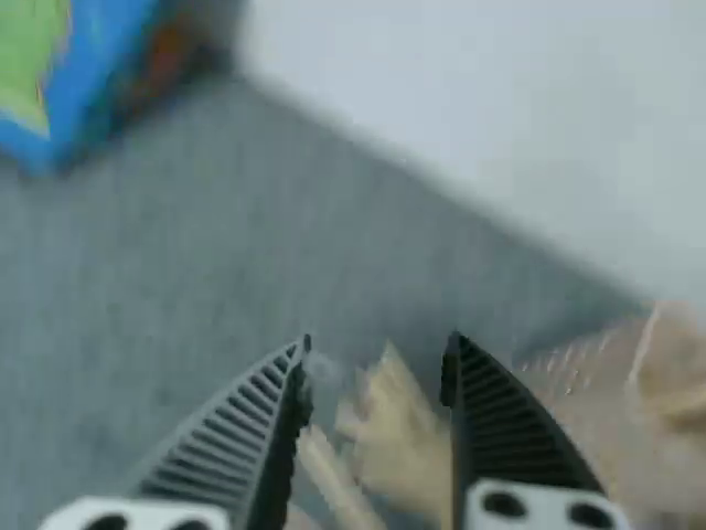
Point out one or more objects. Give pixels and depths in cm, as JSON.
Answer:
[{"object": "basket", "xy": [629, 374], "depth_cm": 23.0}]

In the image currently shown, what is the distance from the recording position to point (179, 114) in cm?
41.7

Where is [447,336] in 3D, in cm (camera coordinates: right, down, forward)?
(7.5, 5.4, 38.6)

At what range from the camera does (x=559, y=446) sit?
9.0 cm

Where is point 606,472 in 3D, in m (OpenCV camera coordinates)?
(0.147, 0.118, 0.287)

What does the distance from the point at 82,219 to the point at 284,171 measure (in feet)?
0.51

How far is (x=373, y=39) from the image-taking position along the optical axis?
0.39 m

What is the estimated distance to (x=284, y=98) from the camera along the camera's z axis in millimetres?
455

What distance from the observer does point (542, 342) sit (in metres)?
0.41

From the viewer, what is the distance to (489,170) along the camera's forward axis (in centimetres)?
44.4

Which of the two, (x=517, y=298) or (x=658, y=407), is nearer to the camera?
(x=658, y=407)

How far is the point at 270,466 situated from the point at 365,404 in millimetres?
264

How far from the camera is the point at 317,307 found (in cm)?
36.9

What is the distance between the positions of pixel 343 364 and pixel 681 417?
219 millimetres

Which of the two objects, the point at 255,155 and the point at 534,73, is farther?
the point at 255,155

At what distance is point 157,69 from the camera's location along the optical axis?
427mm

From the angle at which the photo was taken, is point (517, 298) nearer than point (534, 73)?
No

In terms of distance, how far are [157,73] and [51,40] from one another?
100mm
